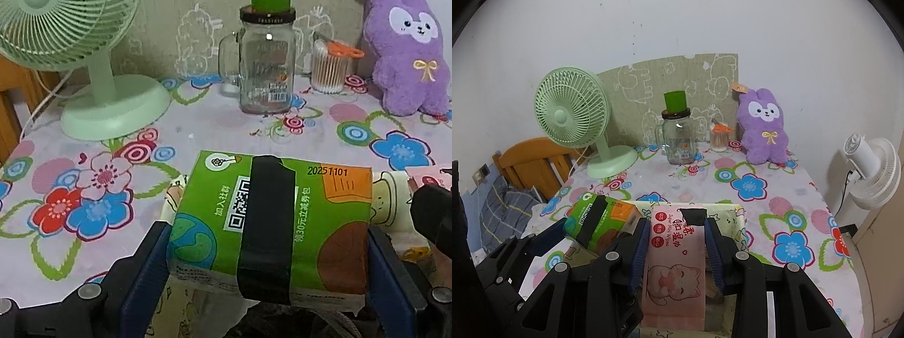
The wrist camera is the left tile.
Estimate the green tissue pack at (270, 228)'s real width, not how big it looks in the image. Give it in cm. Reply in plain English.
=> It measures about 6.8 cm.
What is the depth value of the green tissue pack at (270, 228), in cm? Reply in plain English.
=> Estimated at 11.0 cm.
